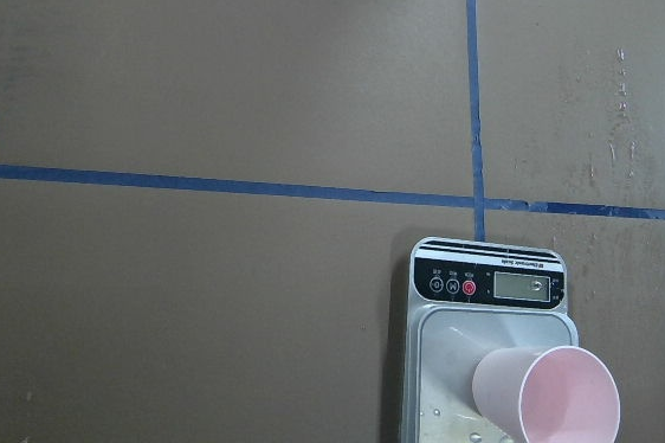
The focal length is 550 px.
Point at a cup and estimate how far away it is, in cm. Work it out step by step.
Pixel: (555, 395)
Endpoints: (473, 394), (618, 394)
Span in the image = 618 - 473 = 145 px
Actual span ≈ 10.0 cm
Depth = focal length * actual span / span in the image = 550 * 10.0 / 145 = 37.9 cm
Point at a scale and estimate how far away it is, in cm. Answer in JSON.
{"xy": [482, 297], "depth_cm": 46.3}
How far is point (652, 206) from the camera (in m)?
0.553
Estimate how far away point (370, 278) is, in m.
0.460
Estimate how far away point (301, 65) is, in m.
0.481
